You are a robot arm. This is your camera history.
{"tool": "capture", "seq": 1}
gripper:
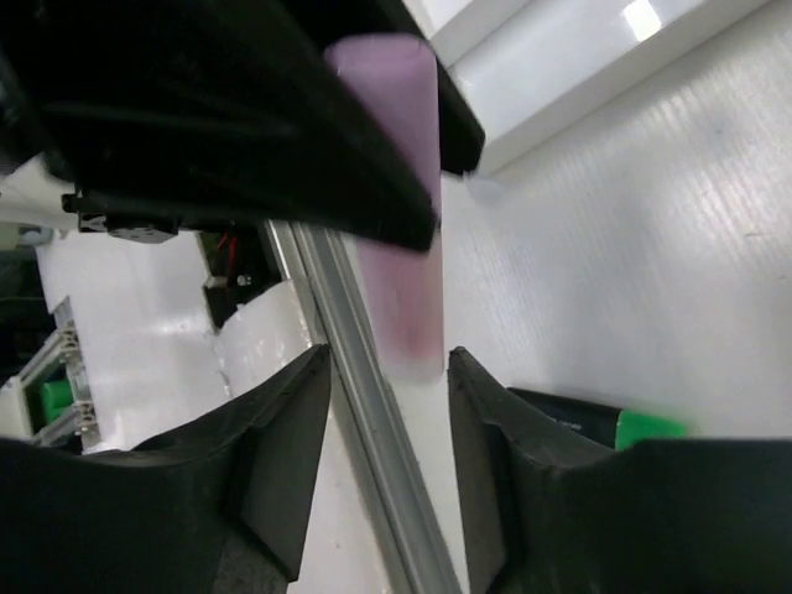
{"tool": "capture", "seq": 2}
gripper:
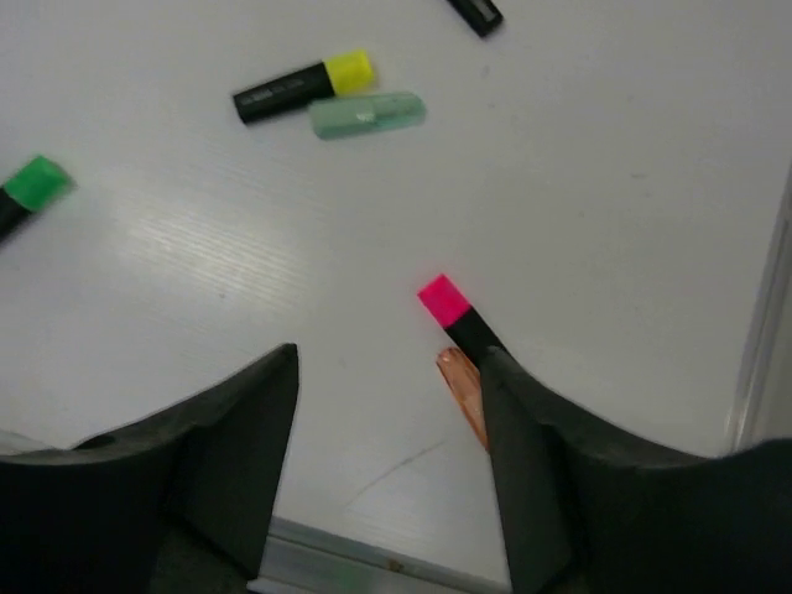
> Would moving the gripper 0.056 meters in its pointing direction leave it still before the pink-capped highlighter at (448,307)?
yes
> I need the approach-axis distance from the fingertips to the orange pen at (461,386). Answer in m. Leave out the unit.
0.092
